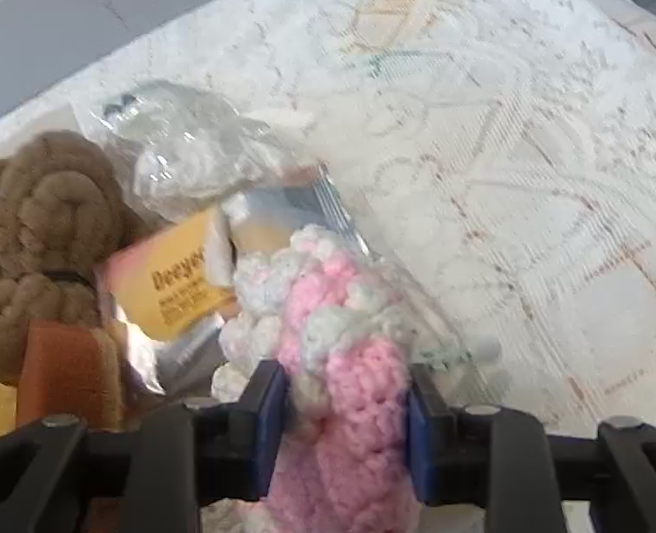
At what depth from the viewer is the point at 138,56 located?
1.799 feet

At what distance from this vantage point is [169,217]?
0.297m

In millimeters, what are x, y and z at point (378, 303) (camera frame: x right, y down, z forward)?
(11, 8, 136)

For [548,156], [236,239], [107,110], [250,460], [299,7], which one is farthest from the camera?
[299,7]

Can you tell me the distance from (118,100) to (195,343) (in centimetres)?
16.4

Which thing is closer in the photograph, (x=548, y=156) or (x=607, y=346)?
(x=607, y=346)

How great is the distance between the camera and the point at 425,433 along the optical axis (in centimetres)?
10.4

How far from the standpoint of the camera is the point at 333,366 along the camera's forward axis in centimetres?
12.7

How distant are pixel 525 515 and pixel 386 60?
0.363m

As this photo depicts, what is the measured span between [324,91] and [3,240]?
0.212 m

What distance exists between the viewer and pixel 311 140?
366 millimetres

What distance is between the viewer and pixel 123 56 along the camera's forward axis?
561 mm

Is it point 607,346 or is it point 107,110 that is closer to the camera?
point 607,346

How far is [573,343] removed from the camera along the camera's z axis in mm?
229

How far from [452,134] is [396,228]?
0.065m

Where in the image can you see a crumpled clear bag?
(198,151)

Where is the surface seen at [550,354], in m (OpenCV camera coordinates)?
(0.082, 0.033, 0.230)

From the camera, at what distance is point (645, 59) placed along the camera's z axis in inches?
11.20
